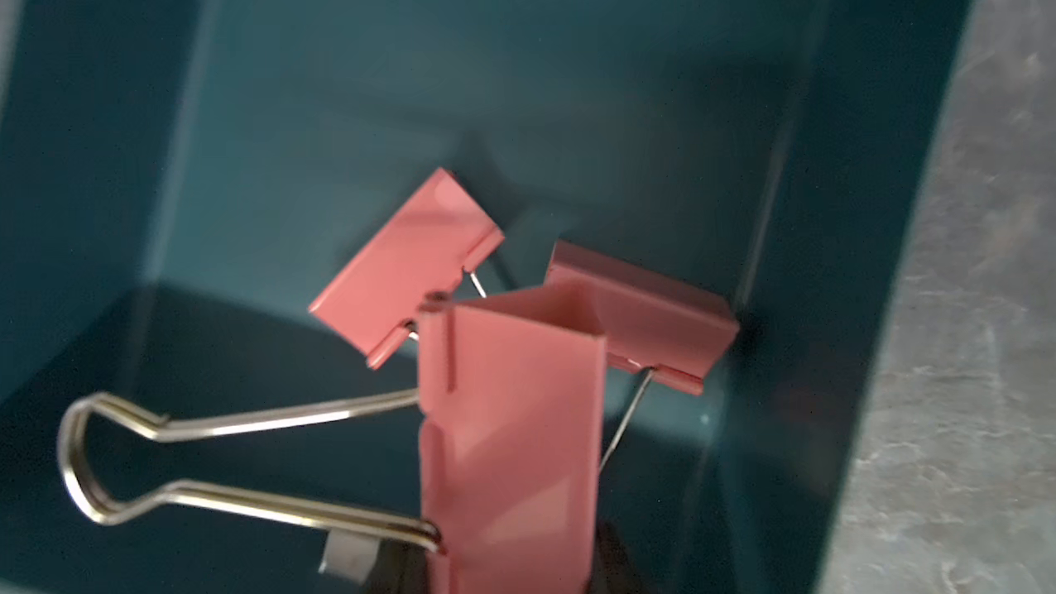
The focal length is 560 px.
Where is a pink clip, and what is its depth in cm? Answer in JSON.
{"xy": [439, 237], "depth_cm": 15.4}
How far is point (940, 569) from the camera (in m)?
0.162
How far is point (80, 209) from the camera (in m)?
0.146
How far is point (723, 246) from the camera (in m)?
0.165
